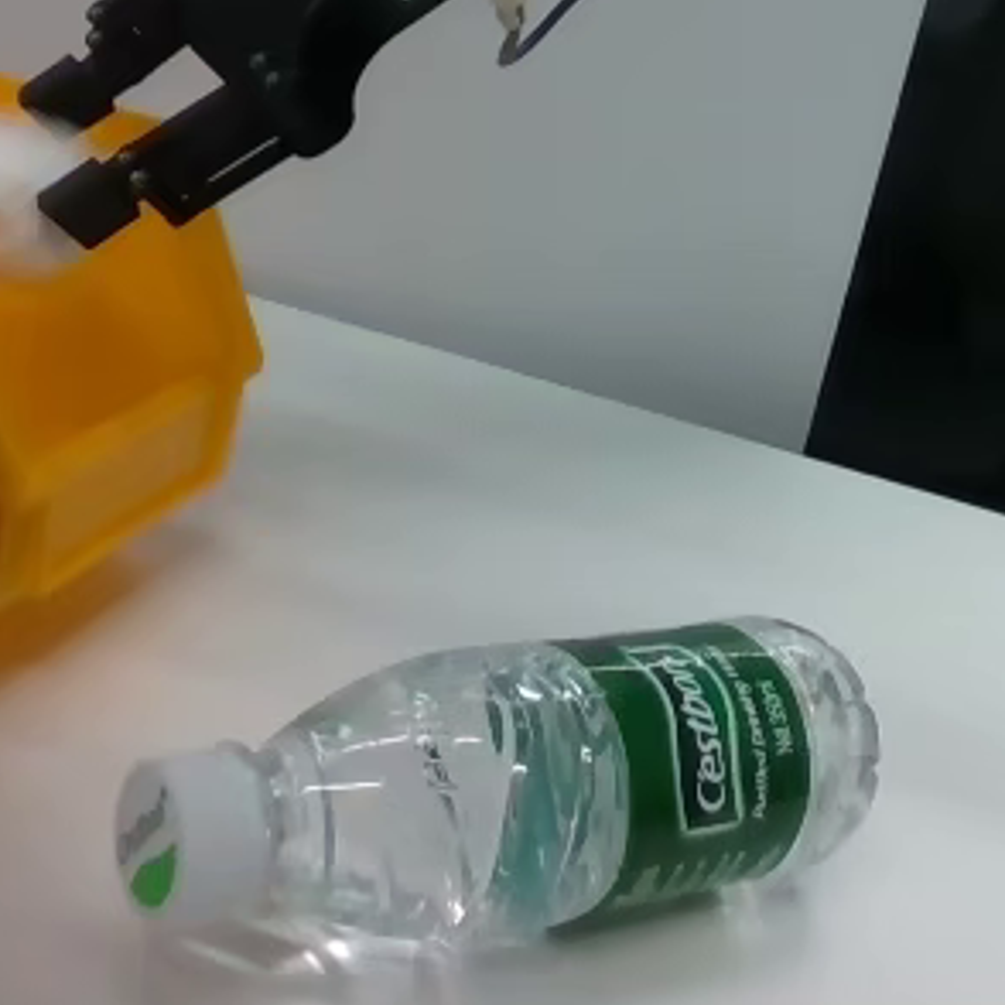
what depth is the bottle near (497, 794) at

~0.419 m

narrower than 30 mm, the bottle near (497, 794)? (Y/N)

N

